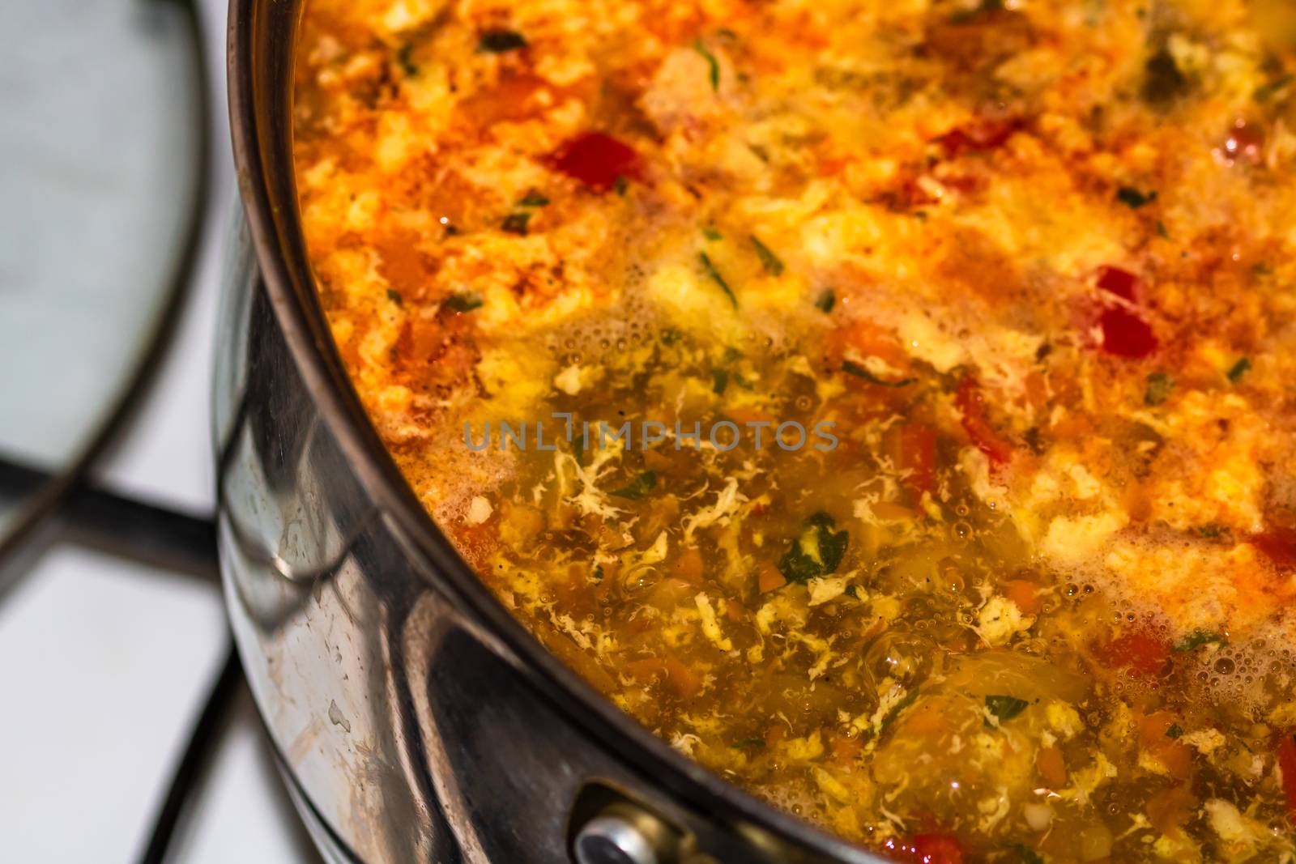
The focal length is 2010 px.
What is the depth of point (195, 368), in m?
0.332
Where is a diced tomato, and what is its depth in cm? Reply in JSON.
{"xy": [1123, 317], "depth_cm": 32.3}
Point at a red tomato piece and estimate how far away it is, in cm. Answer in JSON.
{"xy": [596, 159], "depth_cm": 32.7}
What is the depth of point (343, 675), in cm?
24.5
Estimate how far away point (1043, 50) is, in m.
0.350
